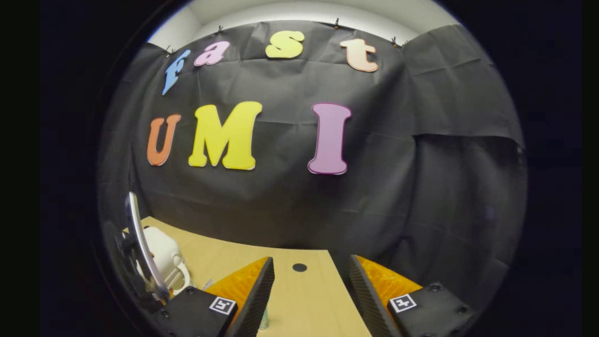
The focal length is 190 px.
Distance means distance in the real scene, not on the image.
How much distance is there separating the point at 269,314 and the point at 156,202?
0.879 metres

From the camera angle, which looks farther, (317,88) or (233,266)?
(317,88)

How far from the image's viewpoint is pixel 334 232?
754 mm

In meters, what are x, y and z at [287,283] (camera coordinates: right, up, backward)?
(-0.042, -0.410, -0.482)

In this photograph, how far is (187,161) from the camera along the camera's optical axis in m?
0.787

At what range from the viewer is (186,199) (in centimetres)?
77.1

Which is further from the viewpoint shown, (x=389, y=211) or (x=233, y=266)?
(x=389, y=211)

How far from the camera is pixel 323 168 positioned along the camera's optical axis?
742 millimetres

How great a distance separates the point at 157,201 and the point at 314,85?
3.402 feet

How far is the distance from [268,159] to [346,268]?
68.4cm

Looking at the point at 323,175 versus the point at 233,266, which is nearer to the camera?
the point at 233,266

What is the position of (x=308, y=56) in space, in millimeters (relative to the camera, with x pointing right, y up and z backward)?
(37, 653, -778)

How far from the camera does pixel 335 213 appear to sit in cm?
75.6

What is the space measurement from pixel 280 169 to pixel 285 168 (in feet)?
0.067

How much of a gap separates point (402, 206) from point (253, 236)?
0.736 m

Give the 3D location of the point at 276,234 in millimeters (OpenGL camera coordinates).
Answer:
(-100, -319, -749)

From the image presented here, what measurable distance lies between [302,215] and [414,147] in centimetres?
67.7

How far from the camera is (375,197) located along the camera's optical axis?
2.560ft

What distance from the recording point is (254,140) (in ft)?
2.464

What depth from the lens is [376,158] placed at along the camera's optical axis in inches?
31.23

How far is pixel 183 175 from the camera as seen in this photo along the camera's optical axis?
30.67 inches
